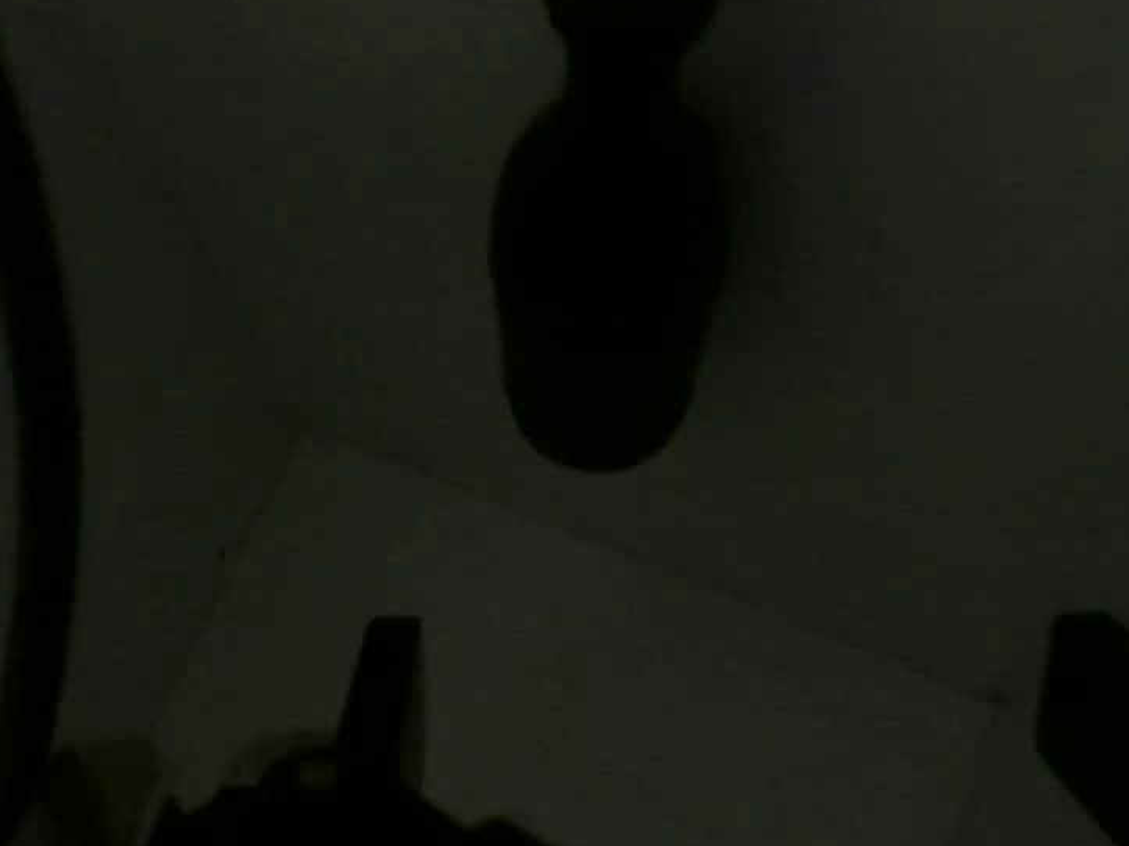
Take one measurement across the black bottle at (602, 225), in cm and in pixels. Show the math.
Physical size ≈ 3.4 cm
Opposite edges: (489, 225), (730, 225)
Apparent size = 730 - 489 = 241 px
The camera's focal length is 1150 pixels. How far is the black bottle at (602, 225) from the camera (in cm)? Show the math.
Distance from the camera = focal length * physical size / apparent size = 1150 * 3.4 / 241 = 16.2 cm
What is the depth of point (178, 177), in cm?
24.6
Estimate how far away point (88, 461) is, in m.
0.268
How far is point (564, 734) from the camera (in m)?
0.357
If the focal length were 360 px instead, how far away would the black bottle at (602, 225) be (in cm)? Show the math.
Distance from the camera = focal length * physical size / apparent size = 360 * 3.4 / 241 = 5.1 cm
